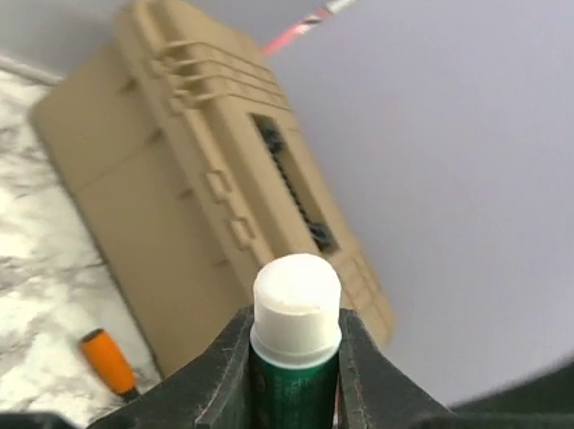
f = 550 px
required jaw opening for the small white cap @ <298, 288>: 1.7 cm
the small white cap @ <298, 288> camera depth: 10.9 cm
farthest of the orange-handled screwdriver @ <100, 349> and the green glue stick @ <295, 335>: the orange-handled screwdriver
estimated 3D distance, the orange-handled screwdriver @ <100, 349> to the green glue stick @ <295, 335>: 45.2 cm
